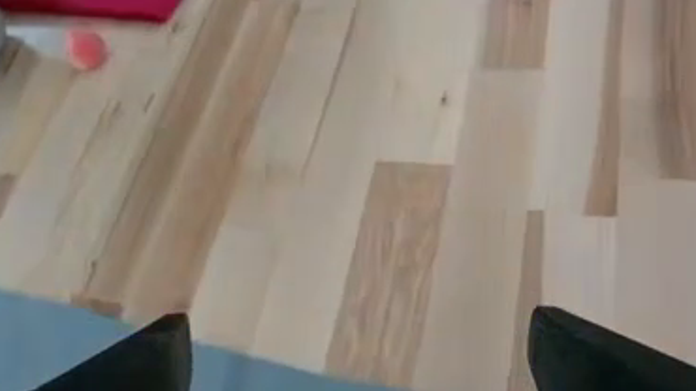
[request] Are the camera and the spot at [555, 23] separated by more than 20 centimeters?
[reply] yes
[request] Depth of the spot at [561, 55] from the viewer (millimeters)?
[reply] 394 millimeters
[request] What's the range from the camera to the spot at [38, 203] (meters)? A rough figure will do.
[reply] 0.42 meters
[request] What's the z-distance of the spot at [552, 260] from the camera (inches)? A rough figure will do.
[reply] 13 inches
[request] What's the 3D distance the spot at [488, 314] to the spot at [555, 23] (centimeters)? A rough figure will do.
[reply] 21 centimeters
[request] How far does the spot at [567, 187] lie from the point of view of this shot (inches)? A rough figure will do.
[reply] 14 inches
